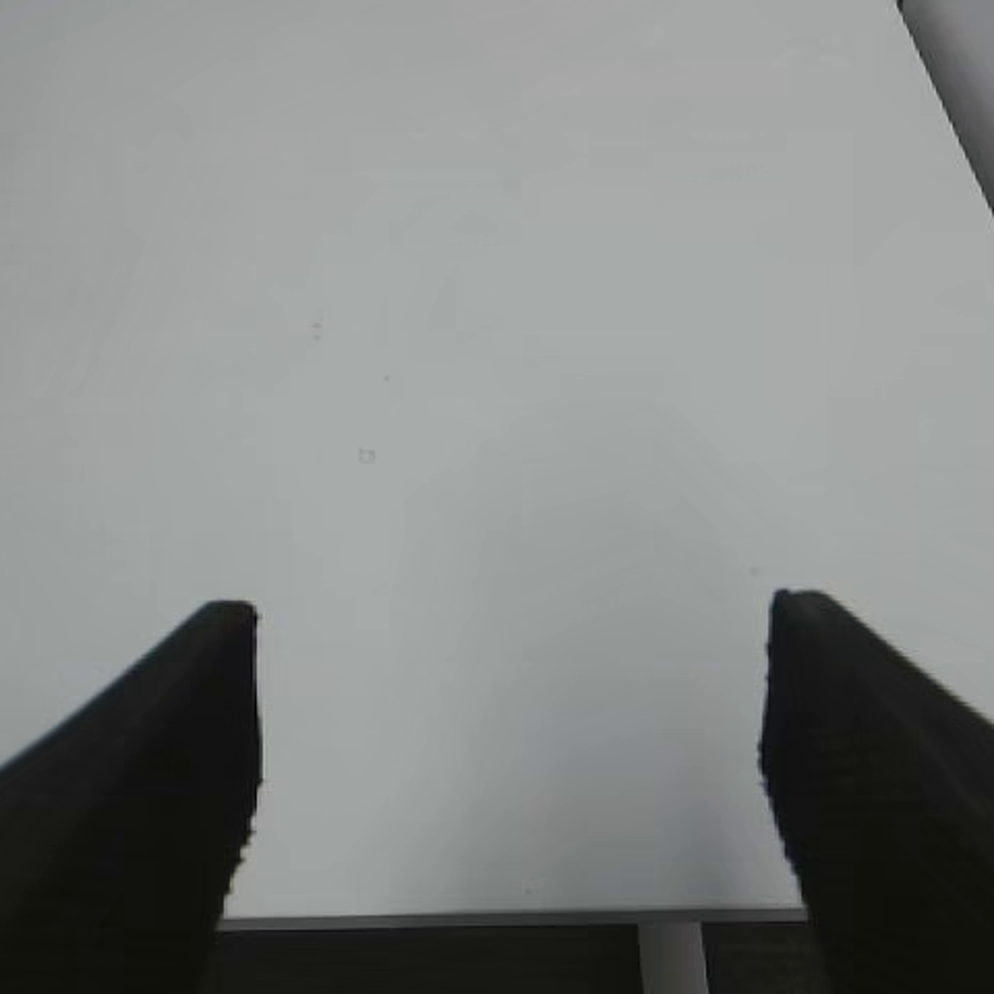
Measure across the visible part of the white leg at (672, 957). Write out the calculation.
True size ≈ 2.2 cm
Opposite edges: (640, 957), (705, 957)
Apparent size = 705 - 640 = 65 px
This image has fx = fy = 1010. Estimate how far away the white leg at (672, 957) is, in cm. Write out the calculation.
Distance = focal length · true size / apparent size = 1010 · 2.2 / 65 = 34.2 cm
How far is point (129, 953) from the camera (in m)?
0.083
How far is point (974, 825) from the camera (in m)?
0.073
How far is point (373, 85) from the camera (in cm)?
63.3
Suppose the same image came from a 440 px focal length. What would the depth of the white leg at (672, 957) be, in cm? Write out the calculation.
Distance = focal length · true size / apparent size = 440 · 2.2 / 65 = 14.9 cm
